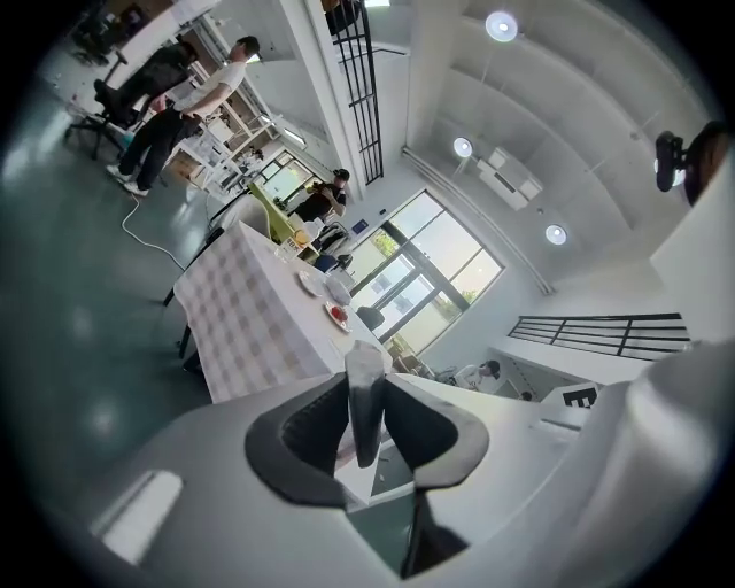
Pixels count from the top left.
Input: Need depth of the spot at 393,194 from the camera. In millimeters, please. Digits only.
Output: 4748
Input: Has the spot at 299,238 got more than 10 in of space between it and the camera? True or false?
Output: true
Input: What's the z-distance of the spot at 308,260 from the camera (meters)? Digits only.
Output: 2.114
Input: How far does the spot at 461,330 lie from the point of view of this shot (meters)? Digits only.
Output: 4.165
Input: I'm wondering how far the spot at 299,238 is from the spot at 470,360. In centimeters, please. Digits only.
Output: 496.5
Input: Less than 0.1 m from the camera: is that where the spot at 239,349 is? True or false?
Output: false
